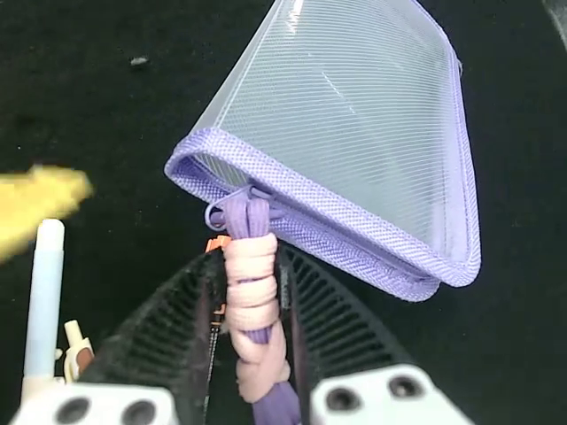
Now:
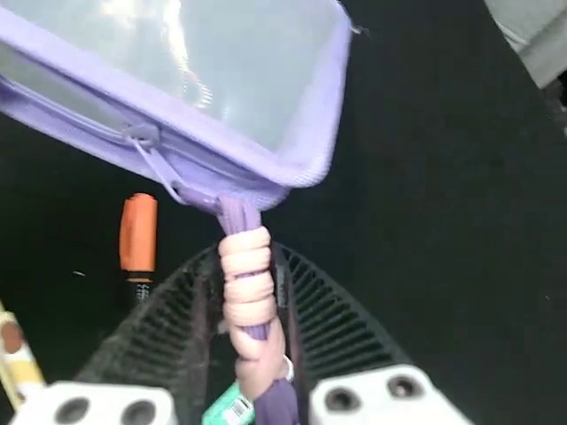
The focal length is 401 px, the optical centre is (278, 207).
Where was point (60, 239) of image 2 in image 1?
[145, 272]
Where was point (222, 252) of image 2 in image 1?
moved
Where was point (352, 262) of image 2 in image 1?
[415, 334]
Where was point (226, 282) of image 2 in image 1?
moved
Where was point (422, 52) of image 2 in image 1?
[513, 128]
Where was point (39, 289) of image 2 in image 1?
[118, 318]
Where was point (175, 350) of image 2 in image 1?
on the gripper
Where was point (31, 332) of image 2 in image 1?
hidden
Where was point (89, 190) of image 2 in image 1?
[178, 227]
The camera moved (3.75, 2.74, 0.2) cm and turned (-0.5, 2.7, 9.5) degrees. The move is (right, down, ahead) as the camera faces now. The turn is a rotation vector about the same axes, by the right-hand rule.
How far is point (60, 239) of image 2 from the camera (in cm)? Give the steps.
Same point in image 1: (145, 272)
Lens distortion: small
With the camera's turn undone = (145, 272) rotated by (0.5, -2.7, -9.5) degrees = (137, 292)
Disparity in x = 137 - 60 = 77 px
Pixels from centre = 137 - 278 = -141 px
Depth = (focal length * move right - pixels from centre * move ahead) / disparity = (401 * 3.75 - (-141) * 0.2) / 77 = (1503.75 - (-28.2)) / 77 = 1531.95 / 77 = 19.9 cm
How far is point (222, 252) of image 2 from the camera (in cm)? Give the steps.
Same point in image 1: it moved, so can't triangulate
Depth by eye ~ 12.5 cm
